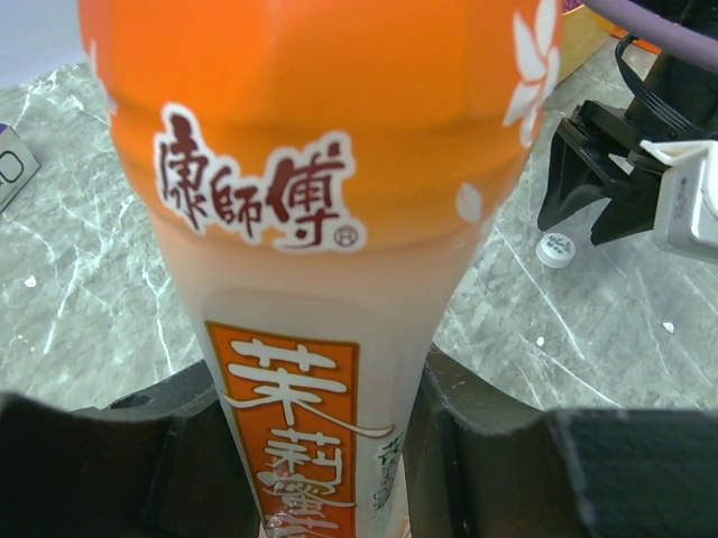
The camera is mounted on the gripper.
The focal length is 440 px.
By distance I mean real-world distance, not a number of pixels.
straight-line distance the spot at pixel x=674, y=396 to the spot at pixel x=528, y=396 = 11 centimeters
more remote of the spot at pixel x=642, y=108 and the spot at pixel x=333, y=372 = the spot at pixel x=642, y=108
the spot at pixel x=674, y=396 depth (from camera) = 31 centimeters
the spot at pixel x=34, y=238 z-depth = 37 centimeters
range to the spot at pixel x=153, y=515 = 6 centimeters
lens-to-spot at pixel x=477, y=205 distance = 5 centimeters
